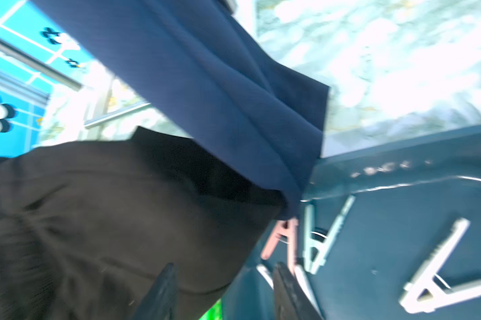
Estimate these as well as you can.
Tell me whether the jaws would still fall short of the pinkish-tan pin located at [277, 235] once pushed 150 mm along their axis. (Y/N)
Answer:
N
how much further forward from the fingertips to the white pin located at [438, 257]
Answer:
60 mm
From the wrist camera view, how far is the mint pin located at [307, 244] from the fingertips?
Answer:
155 mm
